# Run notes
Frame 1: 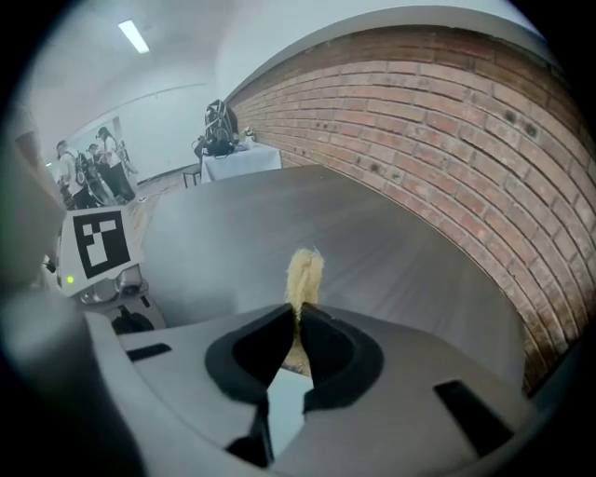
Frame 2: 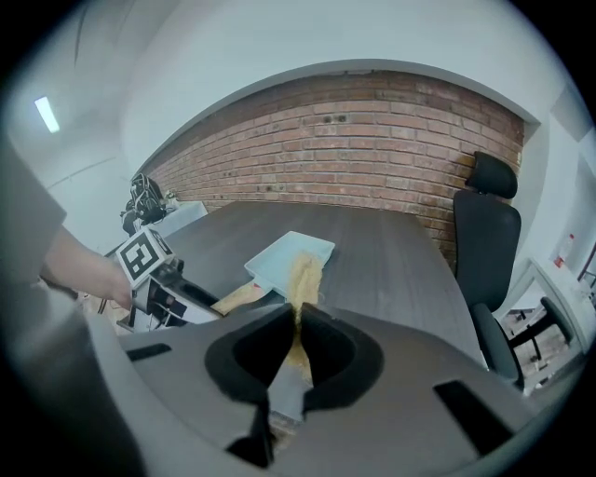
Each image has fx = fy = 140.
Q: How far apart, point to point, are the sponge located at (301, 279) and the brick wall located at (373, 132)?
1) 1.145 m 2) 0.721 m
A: 2) 0.721 m
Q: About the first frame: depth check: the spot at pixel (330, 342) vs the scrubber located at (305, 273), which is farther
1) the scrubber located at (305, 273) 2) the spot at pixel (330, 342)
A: 1) the scrubber located at (305, 273)
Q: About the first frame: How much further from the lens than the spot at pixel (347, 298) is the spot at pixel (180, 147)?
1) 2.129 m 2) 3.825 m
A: 1) 2.129 m
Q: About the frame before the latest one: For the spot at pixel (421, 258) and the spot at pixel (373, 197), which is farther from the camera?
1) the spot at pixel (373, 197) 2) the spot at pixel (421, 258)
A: 1) the spot at pixel (373, 197)
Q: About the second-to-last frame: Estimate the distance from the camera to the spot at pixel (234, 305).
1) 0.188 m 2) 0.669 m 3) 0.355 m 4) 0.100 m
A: 1) 0.188 m
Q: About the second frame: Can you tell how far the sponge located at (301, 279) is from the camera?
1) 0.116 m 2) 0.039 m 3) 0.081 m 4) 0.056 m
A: 1) 0.116 m
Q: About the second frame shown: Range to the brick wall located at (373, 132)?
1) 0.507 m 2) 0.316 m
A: 1) 0.507 m
